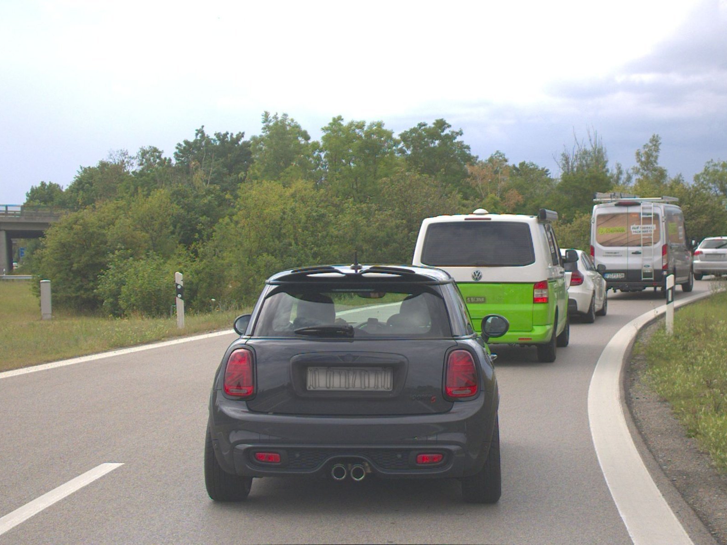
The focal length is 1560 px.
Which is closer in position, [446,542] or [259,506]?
[446,542]

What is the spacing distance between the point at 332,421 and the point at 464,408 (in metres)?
0.75

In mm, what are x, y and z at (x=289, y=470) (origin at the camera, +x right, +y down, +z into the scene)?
(-412, 1090, 8641)

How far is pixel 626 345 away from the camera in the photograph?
23736 mm

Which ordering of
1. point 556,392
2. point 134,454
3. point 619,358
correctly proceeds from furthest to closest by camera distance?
point 619,358 > point 556,392 > point 134,454

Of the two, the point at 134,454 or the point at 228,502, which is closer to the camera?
the point at 228,502

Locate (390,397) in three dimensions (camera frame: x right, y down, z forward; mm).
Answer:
(150, 687, 8618)

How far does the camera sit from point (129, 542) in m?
8.13

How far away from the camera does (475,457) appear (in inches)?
337

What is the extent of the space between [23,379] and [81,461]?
7.20 metres

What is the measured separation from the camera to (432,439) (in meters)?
8.54

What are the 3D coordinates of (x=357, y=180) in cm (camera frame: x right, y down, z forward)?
(-27, -421, 7158)

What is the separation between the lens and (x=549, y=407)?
14937 mm

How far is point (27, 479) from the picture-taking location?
33.8ft

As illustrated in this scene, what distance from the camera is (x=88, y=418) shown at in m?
14.0

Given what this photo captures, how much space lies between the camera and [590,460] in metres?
11.3

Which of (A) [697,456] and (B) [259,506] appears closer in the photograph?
(B) [259,506]

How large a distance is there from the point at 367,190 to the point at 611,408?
53150 mm

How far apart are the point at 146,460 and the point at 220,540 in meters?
3.07

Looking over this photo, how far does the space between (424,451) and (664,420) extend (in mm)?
6261

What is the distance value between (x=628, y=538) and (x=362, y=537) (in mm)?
1435

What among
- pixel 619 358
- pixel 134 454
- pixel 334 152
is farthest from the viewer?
pixel 334 152

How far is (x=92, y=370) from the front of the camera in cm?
1942
